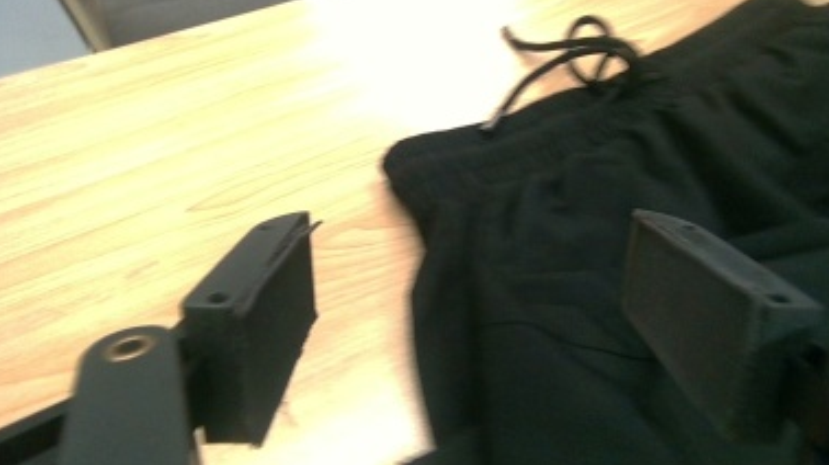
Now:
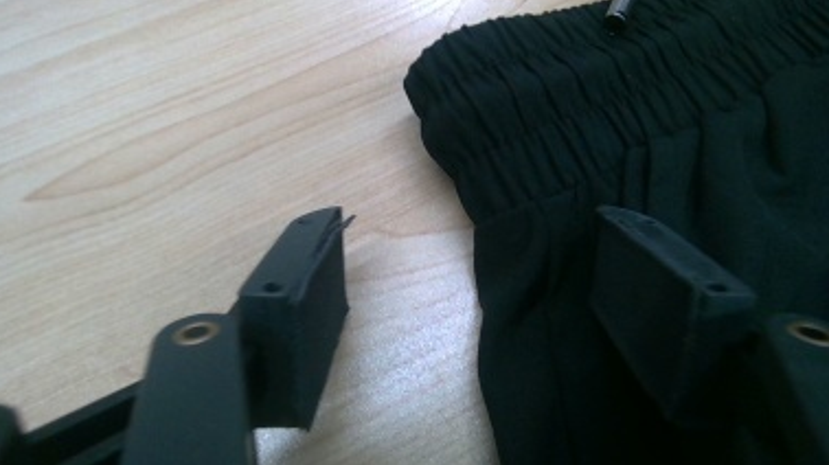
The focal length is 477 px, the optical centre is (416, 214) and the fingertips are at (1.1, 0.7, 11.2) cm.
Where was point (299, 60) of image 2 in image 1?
[322, 147]
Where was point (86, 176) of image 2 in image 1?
[215, 200]
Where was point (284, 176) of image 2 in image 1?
[312, 202]
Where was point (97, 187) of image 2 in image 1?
[222, 205]
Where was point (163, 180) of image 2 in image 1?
[253, 202]
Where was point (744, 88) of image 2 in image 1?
[550, 161]
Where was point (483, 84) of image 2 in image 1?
[416, 158]
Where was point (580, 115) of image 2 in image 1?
[468, 171]
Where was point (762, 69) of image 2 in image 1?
[561, 153]
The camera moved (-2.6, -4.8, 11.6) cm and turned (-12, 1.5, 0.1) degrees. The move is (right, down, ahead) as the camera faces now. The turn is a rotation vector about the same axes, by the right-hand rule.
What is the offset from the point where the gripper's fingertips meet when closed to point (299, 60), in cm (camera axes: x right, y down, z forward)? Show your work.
Same point in image 1: (322, 147)
Lens distortion: small
Corrected for the turn = (322, 147) rotated by (12, -1.5, -0.1) degrees = (303, 40)
Parallax in y = 40 − 60 = -20 px
Pixels from centre = 40 − 214 = -174 px
Depth = (focal length × move down − pixels from centre × move ahead) / parallax = (477 × (-4.8) − (-174) × 11.6) / (-20) = (-2289.6 − (-2018.4)) / (-20) = -271.2 / (-20) = 13.6 cm
Right of the camera = (x − centre x) × depth / focal length = (299 − 416) × 13.6 / 477 = -3.3 cm
Down from the camera = (y − centre y) × depth / focal length = (60 − 214) × 13.6 / 477 = -4.4 cm
Offset = (right, down, depth) − fingertips = (-3.3, -4.4, 13.6) − (1.1, 0.7, 11.2) = (-4.4, -5.1, 2.4) cm
If I closed now, would that point be between the fingertips? no
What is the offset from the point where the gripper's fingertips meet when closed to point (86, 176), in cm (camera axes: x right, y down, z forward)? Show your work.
Same point in image 1: (215, 200)
Lens distortion: small
Corrected for the turn = (215, 200) rotated by (12, -1.5, -0.1) degrees = (194, 97)
Parallax in x = 194 − 86 = 108 px
Pixels from centre = 194 − 416 = -222 px
Depth = (focal length × move right − pixels from centre × move ahead) / parallax = (477 × (-2.6) − (-222) × 11.6) / 108 = (-1240.2 − (-2575.2)) / 108 = 1335 / 108 = 12.4 cm
Right of the camera = (x − centre x) × depth / focal length = (86 − 416) × 12.4 / 477 = -8.6 cm
Down from the camera = (y − centre y) × depth / focal length = (176 − 214) × 12.4 / 477 = -1.0 cm
Offset = (right, down, depth) − fingertips = (-8.6, -1.0, 12.4) − (1.1, 0.7, 11.2) = (-9.7, -1.7, 1.2) cm
If I closed now, would that point be between the fingertips? no
